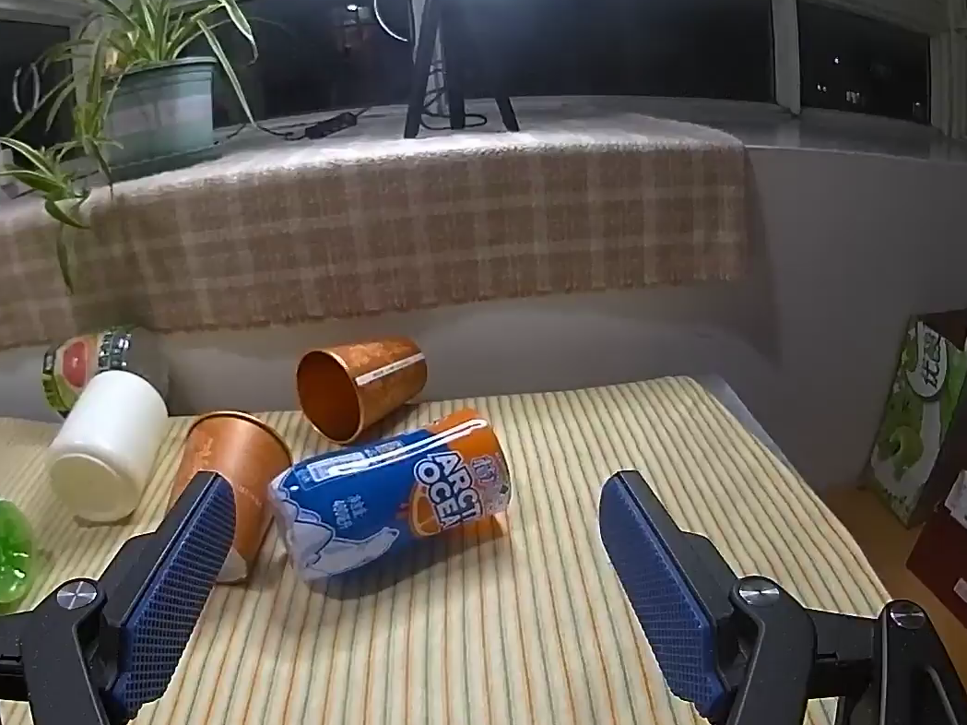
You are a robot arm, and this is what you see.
(1) Teleop here, how wide is the copper cup at <338, 410> so I can set the jaws? In mm, please.
Solution: 59 mm
(2) Identify whichever of the copper cup at <338, 410> and the striped cloth at <462, 722> lies farther from the camera.
Solution: The copper cup
(3) how big is the copper cup at <338, 410> lengthwise
In mm, please.
Solution: 98 mm
